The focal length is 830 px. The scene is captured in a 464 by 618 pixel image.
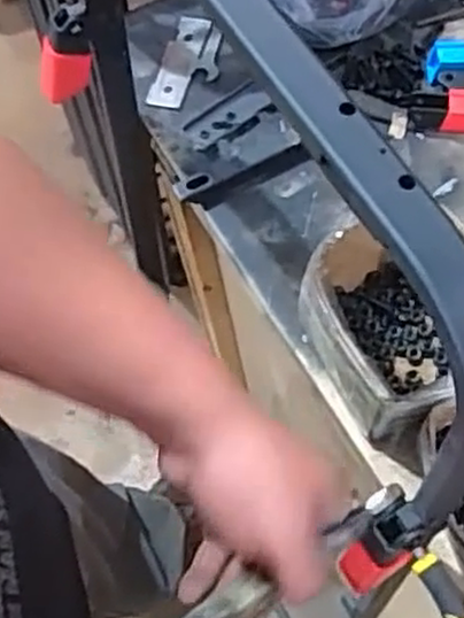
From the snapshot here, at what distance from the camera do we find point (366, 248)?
690 millimetres

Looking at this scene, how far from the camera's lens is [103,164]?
2.503 ft

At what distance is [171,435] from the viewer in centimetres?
42.8

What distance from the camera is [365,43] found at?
83.7 cm

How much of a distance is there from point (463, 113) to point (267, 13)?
1.247 ft

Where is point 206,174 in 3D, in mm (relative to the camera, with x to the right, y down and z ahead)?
(-22, -126, 776)

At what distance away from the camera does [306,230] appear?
76.6 cm

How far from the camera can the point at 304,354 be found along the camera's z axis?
0.70 metres

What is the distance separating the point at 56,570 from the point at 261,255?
353 millimetres

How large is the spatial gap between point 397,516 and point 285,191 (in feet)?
1.22

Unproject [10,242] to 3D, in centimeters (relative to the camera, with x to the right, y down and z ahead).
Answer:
(-9.7, -3.0, 38.9)

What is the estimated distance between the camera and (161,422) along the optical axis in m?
0.42

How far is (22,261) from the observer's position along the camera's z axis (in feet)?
1.28

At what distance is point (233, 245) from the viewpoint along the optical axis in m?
0.76

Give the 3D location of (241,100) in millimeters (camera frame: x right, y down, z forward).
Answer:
(11, -205, 816)

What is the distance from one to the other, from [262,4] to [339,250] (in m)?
0.27

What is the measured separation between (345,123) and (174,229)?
0.56 meters
